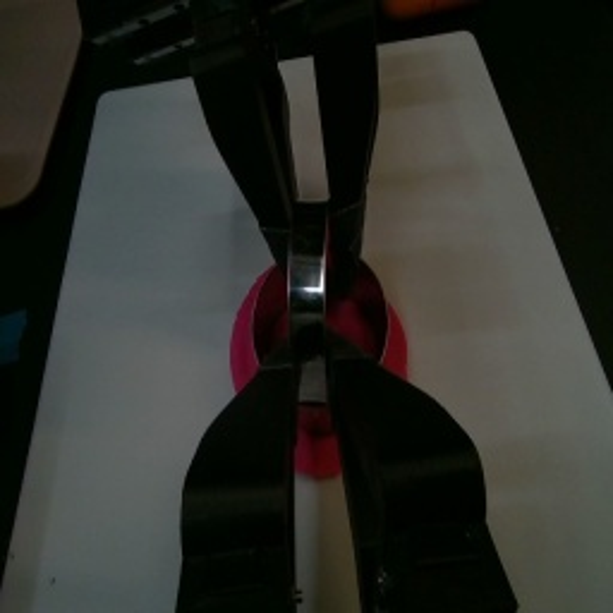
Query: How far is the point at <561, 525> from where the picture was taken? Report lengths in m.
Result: 0.140 m.
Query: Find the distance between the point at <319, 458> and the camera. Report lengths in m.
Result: 0.143 m.
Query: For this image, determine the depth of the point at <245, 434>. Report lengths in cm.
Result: 8.7 cm.
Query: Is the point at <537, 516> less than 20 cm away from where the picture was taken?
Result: Yes.
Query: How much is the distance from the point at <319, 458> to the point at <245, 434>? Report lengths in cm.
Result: 6.3 cm.
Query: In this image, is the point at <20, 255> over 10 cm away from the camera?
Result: Yes.
